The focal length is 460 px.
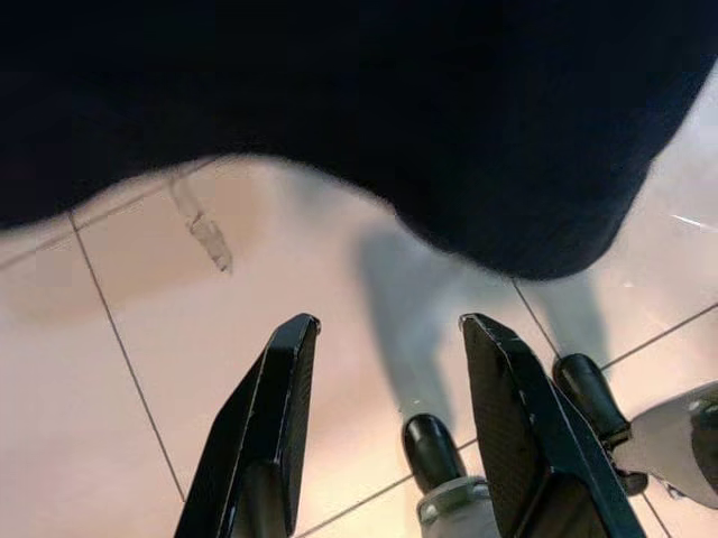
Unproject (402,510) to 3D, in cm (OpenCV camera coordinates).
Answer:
(5.3, 32.6, 62.7)

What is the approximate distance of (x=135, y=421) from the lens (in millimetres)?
666

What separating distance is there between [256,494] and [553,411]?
49mm

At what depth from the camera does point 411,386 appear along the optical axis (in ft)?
2.14

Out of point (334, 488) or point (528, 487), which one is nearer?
point (528, 487)

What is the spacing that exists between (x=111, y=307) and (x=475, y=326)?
73.5cm

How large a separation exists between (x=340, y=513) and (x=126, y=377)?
367 millimetres

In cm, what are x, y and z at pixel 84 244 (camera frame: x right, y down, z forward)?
(-44.4, -4.1, 73.4)

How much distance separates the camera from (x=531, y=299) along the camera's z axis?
2.202 ft

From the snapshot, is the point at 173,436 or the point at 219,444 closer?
the point at 219,444

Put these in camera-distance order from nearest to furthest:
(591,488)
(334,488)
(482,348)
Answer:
(591,488) < (482,348) < (334,488)

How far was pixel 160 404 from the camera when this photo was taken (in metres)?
0.67

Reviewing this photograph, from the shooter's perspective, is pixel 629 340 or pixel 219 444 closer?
pixel 219 444

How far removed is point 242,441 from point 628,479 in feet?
2.21

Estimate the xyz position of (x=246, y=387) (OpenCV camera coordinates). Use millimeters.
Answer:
(-21, 21, 81)

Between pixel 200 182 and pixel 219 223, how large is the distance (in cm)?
8.0

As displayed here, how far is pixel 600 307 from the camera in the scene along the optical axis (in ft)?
2.18

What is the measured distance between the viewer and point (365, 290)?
68.3cm

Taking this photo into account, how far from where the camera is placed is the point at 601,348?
25.71 inches

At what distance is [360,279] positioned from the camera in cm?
68.7

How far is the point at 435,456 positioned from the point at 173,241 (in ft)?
1.66

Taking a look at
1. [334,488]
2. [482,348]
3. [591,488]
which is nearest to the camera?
[591,488]

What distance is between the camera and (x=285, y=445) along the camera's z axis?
7.3 cm
